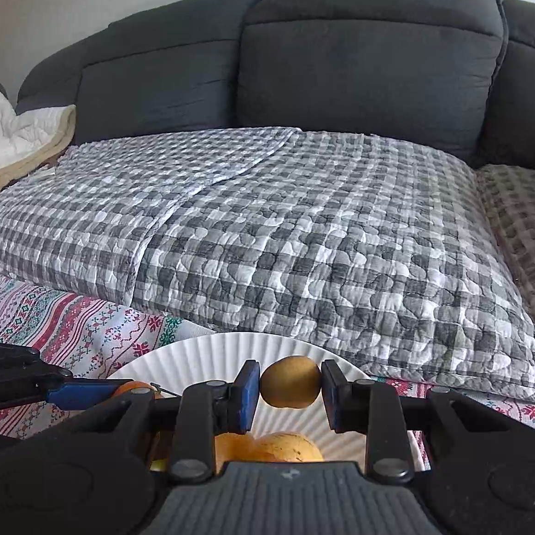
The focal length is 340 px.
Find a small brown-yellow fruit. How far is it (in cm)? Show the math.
Position in the image: (291, 381)
Edges: (290, 356), (290, 407)
Size in the image = 407 − 356 = 51 px
Actual size ≈ 2.2 cm
Distance = focal length × actual size ÷ size in the image = 340 × 2.2 ÷ 51 = 14.7 cm
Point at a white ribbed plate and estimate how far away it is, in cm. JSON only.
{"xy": [186, 363], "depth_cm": 22.4}
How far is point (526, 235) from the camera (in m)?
0.347
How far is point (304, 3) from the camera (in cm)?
57.7
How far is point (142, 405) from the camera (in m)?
0.080
